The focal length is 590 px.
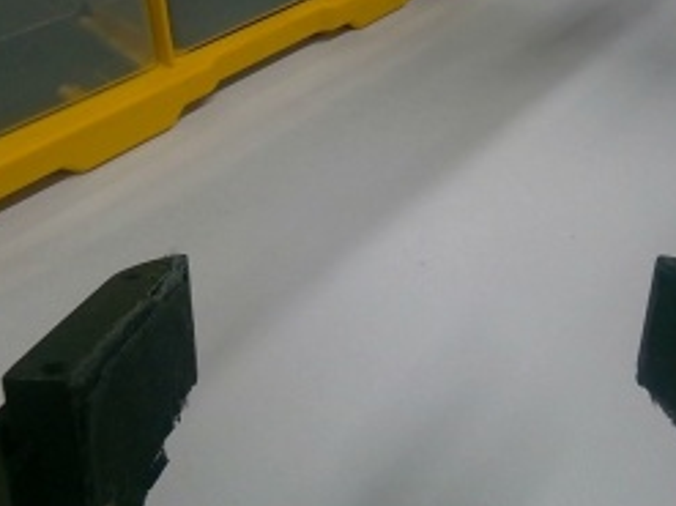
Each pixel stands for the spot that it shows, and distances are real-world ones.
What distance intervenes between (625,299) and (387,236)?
0.334 ft

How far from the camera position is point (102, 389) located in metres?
0.071

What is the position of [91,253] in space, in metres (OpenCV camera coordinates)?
(-0.097, 0.000, 0.238)

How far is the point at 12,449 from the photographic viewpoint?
6.9 cm

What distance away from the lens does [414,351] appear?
21.6 centimetres

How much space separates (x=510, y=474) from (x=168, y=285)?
0.143 meters

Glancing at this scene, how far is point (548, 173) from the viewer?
11.31 inches

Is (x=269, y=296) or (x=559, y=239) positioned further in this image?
(x=559, y=239)

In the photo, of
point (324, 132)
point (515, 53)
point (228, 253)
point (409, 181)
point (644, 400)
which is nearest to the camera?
point (644, 400)

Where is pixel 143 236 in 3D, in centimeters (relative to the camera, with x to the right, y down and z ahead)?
(-7.9, -0.7, 24.5)

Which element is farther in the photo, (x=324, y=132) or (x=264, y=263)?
(x=324, y=132)

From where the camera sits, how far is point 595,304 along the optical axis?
235mm

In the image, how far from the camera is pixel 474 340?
221mm

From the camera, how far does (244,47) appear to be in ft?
1.006

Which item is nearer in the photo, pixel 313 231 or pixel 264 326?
pixel 264 326

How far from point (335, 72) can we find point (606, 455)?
0.780 feet

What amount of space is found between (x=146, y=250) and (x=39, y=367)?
17.8 centimetres

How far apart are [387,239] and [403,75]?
5.03 inches

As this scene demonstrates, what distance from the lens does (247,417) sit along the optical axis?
196mm

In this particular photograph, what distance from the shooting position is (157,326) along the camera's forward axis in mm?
85

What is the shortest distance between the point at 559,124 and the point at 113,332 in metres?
0.293

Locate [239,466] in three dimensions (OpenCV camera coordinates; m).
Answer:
(-0.030, 0.066, 0.186)

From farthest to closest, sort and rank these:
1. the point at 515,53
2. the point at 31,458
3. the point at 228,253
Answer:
the point at 515,53, the point at 228,253, the point at 31,458
